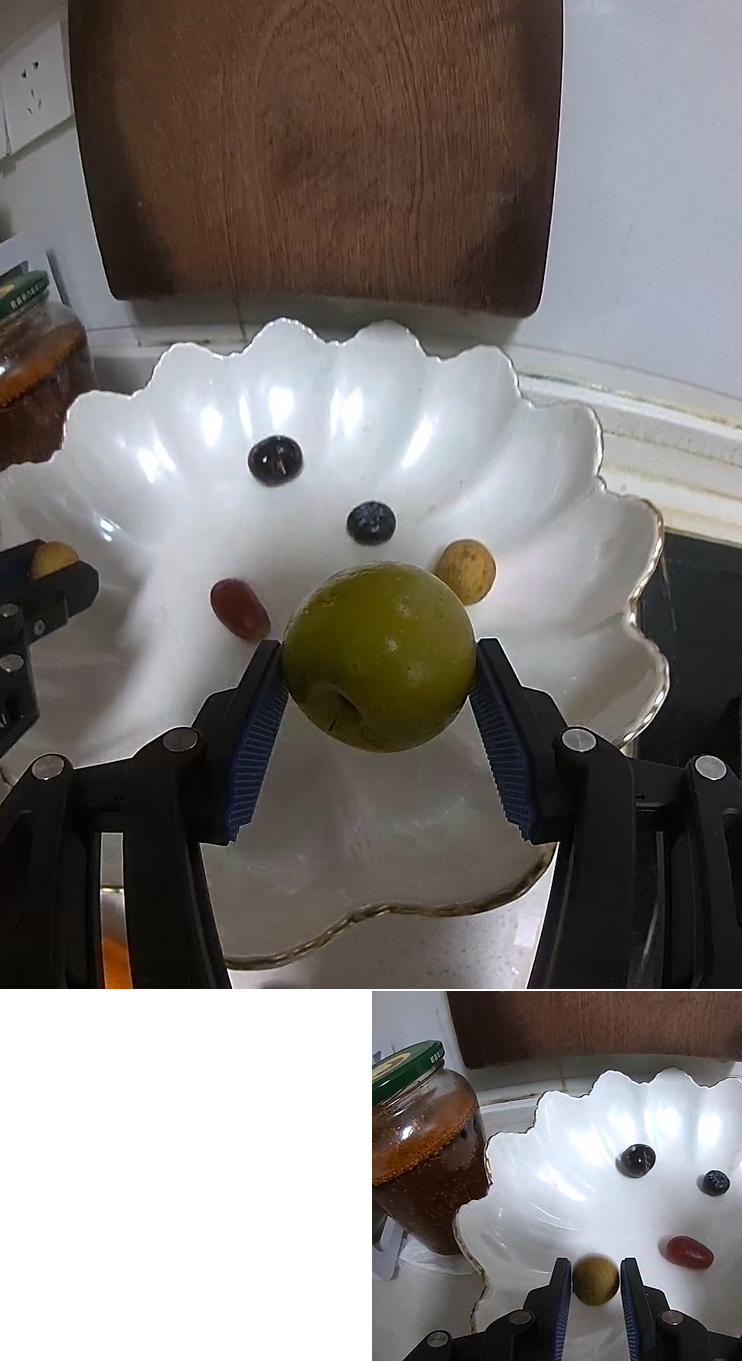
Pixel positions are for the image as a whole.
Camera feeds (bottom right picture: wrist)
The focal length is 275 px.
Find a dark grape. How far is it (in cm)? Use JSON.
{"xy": [638, 1160], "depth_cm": 21.7}
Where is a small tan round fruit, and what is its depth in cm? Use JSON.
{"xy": [595, 1280], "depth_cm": 10.8}
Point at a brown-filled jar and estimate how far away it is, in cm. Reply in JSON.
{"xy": [415, 1164], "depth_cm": 12.6}
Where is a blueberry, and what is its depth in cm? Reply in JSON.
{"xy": [717, 1183], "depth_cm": 20.5}
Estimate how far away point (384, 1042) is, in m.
0.176
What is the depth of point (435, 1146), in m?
0.131
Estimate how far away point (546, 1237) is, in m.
0.181
